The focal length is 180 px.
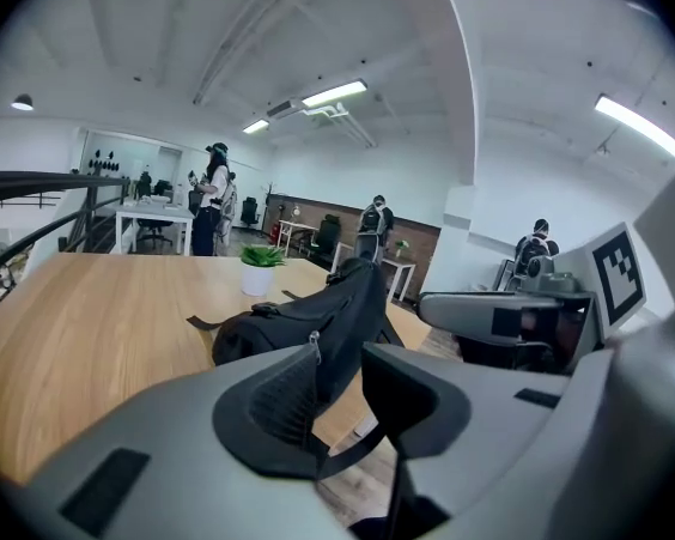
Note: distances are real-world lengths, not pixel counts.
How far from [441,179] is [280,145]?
471.3cm

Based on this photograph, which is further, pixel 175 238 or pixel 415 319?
pixel 175 238

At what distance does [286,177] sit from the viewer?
453.4 cm

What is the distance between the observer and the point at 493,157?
6.216ft

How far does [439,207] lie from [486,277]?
1.273 m

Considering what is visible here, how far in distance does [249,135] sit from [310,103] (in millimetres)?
3209

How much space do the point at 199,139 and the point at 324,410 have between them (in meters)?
6.197

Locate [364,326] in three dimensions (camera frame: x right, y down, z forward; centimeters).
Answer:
(5.2, 10.9, 34.1)

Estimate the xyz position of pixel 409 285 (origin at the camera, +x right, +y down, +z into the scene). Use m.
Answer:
(1.244, 0.277, 2.997)

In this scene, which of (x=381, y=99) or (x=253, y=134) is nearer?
(x=381, y=99)

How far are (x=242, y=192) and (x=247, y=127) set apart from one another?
190.5 centimetres

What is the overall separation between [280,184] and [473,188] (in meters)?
4.604

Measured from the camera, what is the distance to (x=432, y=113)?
81.61 inches

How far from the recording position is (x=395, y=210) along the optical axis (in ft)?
9.808

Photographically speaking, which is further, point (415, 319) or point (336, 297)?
point (415, 319)

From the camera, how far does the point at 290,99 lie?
2.253 metres

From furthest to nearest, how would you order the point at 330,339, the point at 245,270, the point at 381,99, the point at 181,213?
1. the point at 381,99
2. the point at 181,213
3. the point at 245,270
4. the point at 330,339

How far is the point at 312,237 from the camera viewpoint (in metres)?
3.980

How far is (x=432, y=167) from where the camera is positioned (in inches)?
99.47

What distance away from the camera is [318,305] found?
0.250 meters

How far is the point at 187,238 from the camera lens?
1.520m

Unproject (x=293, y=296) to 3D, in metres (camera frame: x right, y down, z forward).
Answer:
(-0.144, 0.088, 0.587)

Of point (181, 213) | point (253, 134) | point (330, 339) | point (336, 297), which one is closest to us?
point (330, 339)
